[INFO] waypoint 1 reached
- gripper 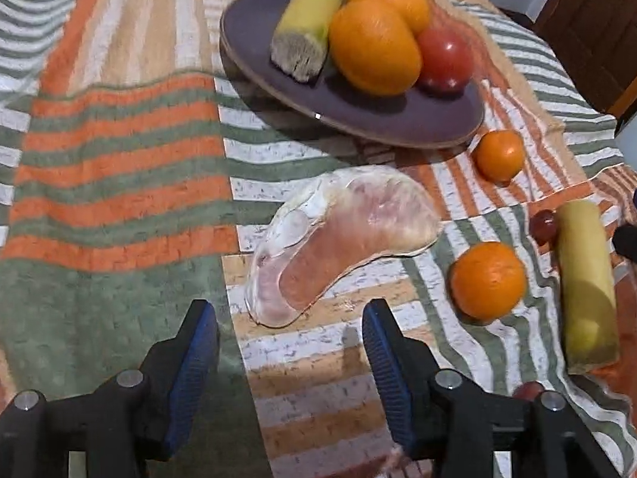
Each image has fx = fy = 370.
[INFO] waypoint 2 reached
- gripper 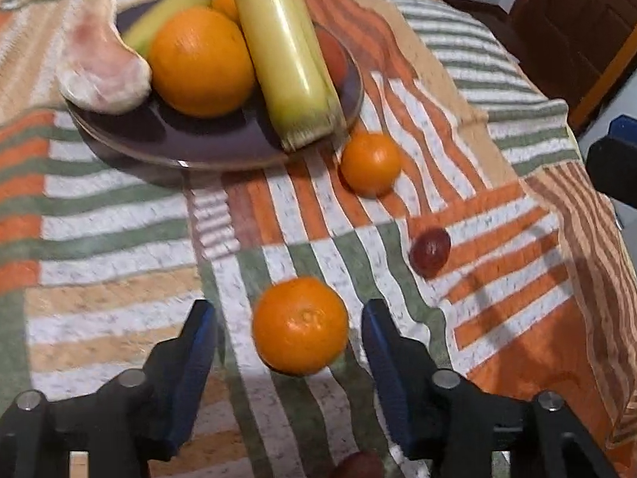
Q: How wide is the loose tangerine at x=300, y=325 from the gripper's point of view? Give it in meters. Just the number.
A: 0.036
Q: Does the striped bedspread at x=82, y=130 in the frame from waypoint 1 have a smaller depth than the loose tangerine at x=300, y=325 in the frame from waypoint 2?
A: no
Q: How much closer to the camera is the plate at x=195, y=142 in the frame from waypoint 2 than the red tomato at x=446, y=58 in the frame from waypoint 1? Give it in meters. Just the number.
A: 0.030
